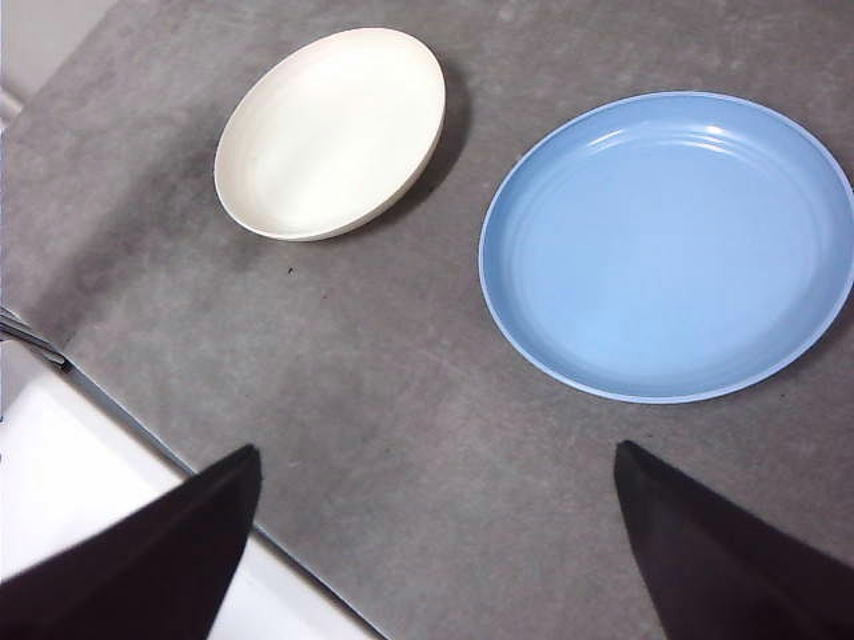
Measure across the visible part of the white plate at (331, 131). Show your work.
Actual span ≈ 20.0 cm
Opposite edges: (228, 215), (436, 59)
Span in the image = √((436 − 228)² + (215 − 59)²) = 260 px
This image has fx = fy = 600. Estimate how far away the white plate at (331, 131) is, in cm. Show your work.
Depth = focal length × actual span ÷ span in the image = 600 × 20.0 ÷ 260 = 46.2 cm
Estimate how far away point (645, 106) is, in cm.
38.1
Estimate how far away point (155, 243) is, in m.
0.52
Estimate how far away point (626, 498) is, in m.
0.12
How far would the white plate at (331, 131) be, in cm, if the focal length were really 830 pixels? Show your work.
Depth = focal length × actual span ÷ span in the image = 830 × 20.0 ÷ 260 = 63.8 cm
